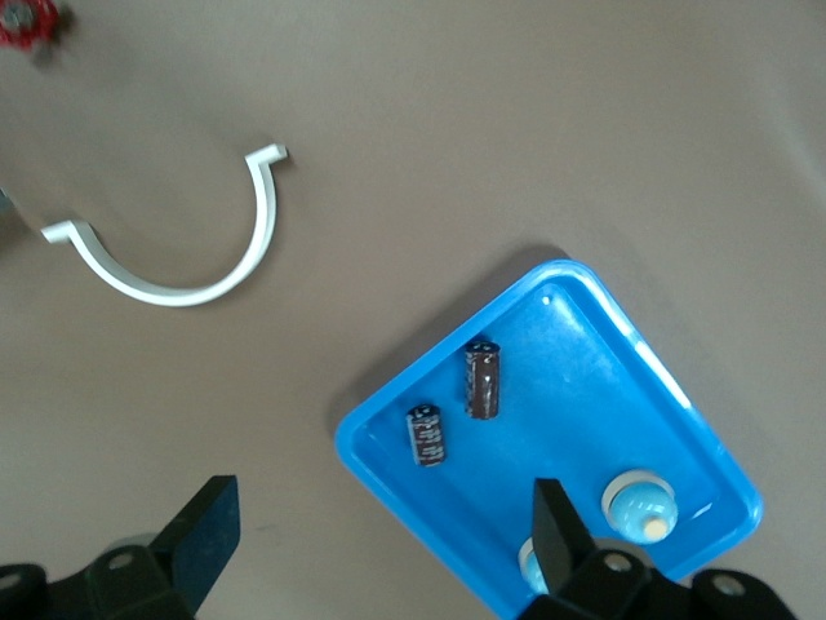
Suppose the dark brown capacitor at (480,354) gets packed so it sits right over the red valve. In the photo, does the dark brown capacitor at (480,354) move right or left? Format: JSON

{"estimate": "left"}

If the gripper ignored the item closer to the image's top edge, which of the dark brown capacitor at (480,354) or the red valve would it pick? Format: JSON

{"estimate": "the dark brown capacitor"}

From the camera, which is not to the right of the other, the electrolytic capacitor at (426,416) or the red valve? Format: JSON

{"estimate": "the red valve"}

